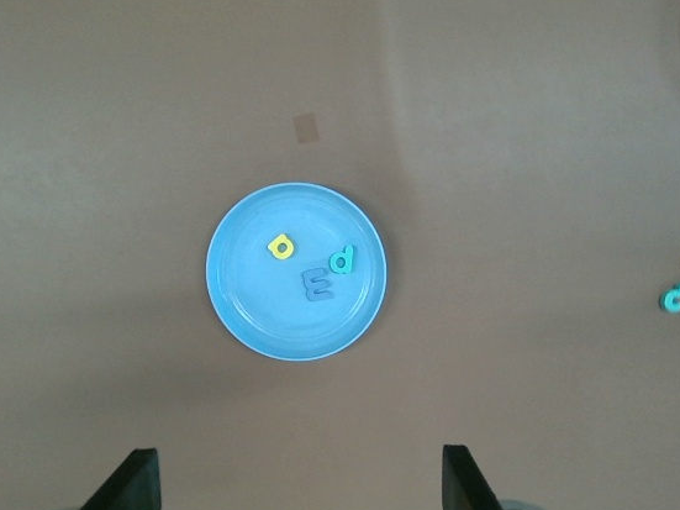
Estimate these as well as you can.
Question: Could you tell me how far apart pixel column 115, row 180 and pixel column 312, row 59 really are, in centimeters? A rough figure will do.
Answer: Around 26 centimetres.

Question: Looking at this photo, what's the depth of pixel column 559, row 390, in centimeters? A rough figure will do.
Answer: Around 57 centimetres.

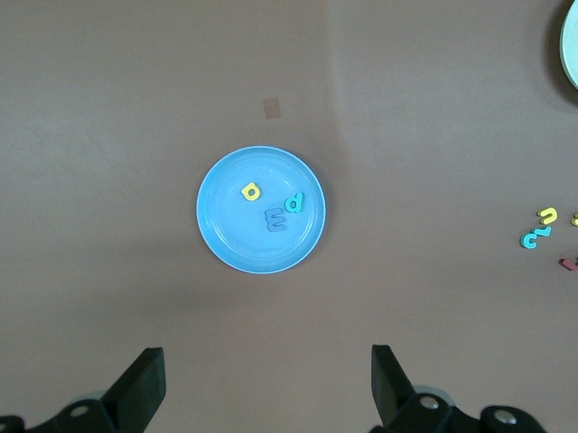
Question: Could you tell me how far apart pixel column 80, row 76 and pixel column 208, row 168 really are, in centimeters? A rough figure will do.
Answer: Around 24 centimetres.

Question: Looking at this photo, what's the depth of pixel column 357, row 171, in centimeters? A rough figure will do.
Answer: Around 55 centimetres.

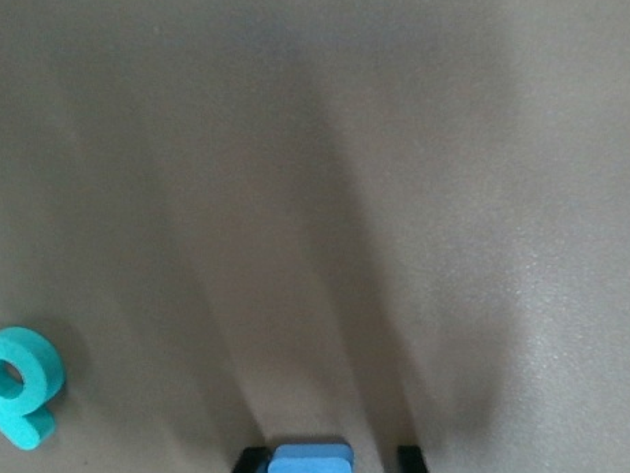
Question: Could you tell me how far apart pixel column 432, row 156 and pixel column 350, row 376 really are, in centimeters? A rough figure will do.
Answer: Around 6 centimetres.

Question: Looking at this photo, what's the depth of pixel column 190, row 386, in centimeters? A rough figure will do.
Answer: Around 15 centimetres.

